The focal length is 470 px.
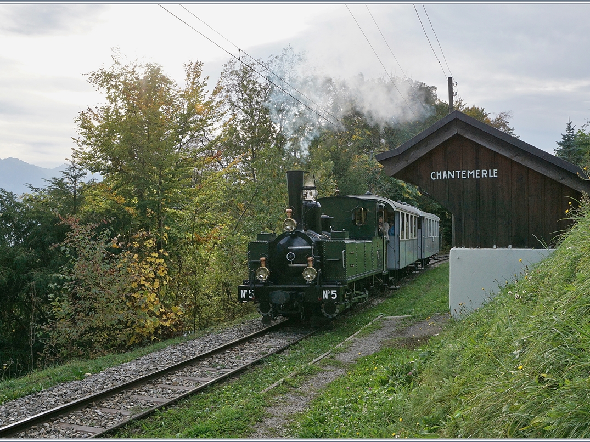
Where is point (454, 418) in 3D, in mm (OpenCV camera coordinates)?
(1328, 1645, 3877)

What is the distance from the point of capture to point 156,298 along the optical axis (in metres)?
11.1

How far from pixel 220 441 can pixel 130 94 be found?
41.7ft

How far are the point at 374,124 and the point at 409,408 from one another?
109 feet

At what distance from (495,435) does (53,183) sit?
1529 cm

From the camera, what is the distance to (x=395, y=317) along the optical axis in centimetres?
1161

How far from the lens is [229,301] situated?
1531 centimetres

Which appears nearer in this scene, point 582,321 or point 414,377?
point 582,321

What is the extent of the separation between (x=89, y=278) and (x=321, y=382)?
238 inches

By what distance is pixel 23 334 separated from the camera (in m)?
13.9

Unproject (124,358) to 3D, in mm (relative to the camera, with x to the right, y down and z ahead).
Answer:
(-3085, 2494, 8469)

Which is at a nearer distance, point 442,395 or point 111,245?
point 442,395

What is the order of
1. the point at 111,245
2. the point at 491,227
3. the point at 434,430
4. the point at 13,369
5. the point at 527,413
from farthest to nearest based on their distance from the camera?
the point at 13,369
the point at 111,245
the point at 491,227
the point at 434,430
the point at 527,413

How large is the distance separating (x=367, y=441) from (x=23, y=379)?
6073 millimetres

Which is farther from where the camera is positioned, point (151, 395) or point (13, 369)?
point (13, 369)

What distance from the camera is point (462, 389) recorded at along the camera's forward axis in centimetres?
431

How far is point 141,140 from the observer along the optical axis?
513 inches

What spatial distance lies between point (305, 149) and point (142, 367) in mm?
19267

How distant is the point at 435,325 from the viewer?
9.81 m

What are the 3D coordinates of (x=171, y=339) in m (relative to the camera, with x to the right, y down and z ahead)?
(-2.80, 2.68, 10.61)

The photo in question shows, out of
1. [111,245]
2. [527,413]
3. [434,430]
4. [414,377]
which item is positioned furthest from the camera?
[111,245]

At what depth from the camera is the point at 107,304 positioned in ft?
34.3

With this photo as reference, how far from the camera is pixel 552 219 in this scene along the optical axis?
8589mm
